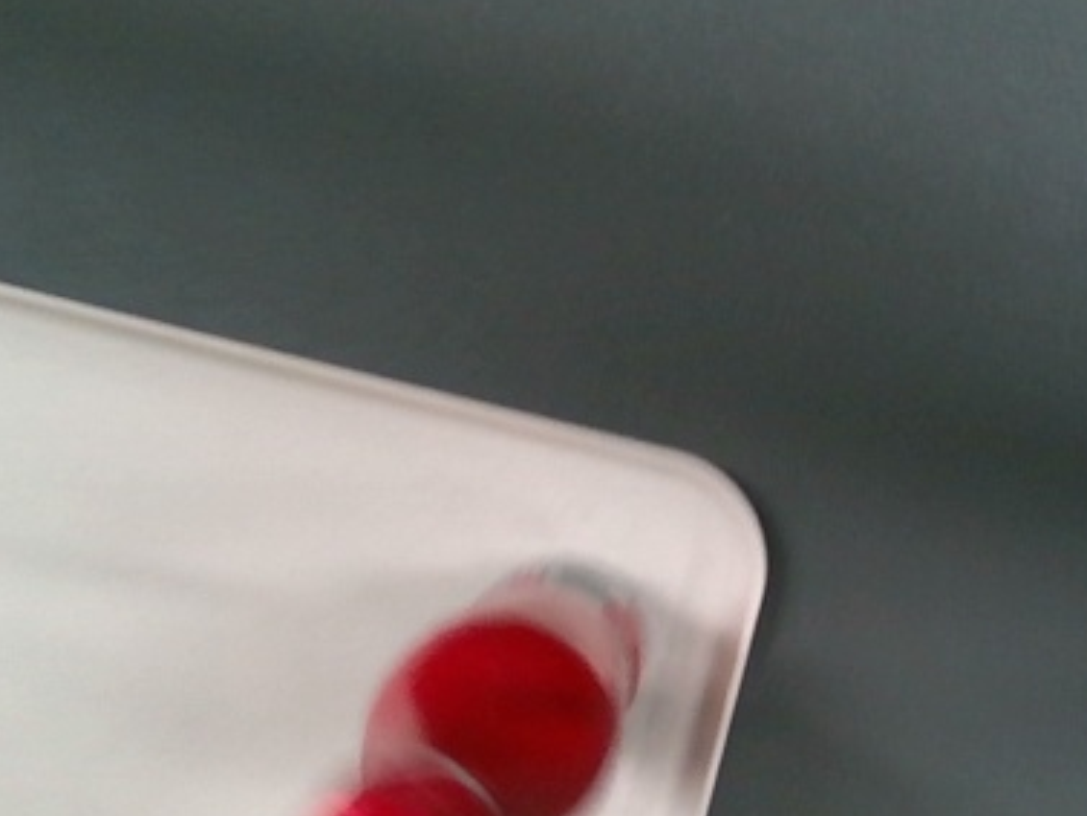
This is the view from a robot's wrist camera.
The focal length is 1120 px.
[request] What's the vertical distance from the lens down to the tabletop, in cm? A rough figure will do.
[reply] ~34 centimeters.
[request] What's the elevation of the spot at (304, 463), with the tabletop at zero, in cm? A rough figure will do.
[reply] ~0 centimeters.
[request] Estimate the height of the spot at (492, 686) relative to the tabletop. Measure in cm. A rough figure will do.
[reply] ~11 centimeters.
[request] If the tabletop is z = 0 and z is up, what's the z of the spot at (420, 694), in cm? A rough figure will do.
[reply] ~11 centimeters.
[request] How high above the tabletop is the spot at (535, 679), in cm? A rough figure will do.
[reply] ~11 centimeters.
